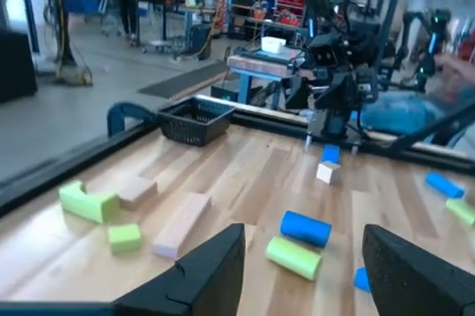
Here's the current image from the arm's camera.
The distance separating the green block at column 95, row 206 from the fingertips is 36 cm.
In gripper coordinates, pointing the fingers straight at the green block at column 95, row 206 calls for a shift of 23 cm to the left and 10 cm down.
